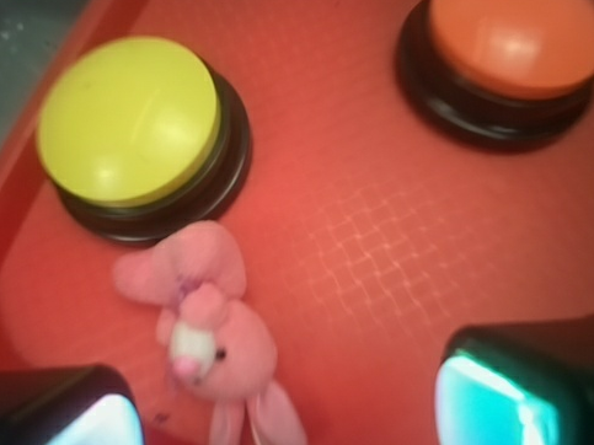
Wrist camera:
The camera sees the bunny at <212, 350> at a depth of 12 centimetres.
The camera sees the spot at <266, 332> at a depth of 13 centimetres.
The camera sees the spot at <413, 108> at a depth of 18 centimetres.
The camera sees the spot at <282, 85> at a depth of 19 centimetres.
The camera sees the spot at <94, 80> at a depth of 15 centimetres.
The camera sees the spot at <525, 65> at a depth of 15 centimetres.
